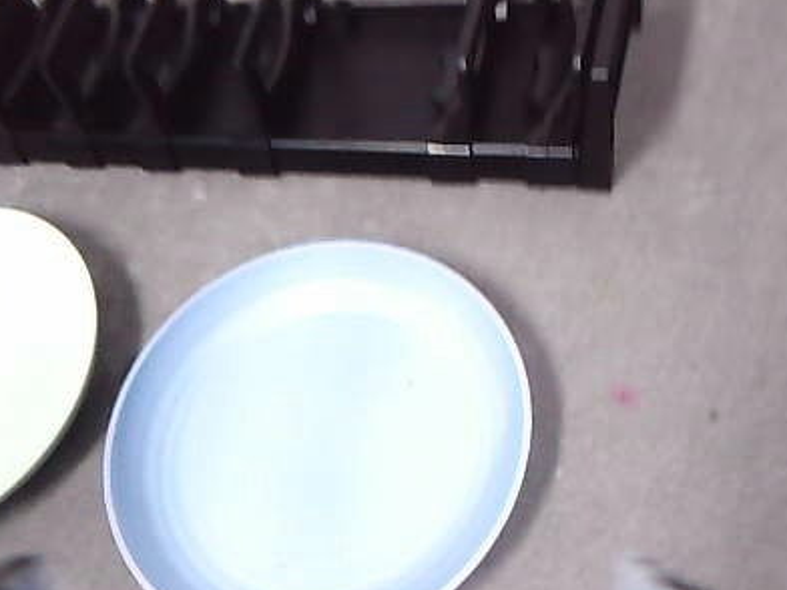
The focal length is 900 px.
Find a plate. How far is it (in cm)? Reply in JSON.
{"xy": [320, 436], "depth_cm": 43.4}
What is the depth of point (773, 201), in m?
0.423
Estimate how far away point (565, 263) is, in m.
0.440
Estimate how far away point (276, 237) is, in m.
0.493
